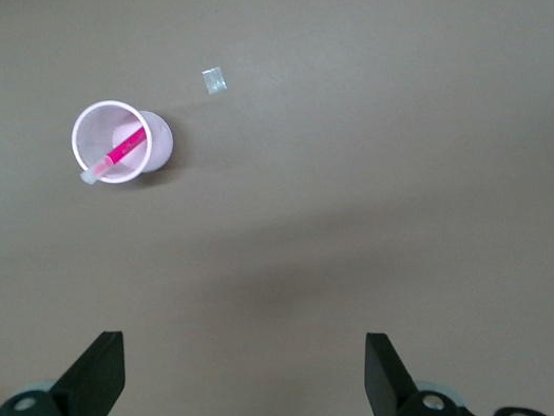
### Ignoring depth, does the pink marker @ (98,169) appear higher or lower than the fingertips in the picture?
Higher.

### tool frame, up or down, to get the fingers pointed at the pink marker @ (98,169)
Up.

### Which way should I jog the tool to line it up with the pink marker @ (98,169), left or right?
Left.

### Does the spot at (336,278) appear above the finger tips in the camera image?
Yes.

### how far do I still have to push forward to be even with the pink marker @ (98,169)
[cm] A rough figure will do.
About 29 cm.

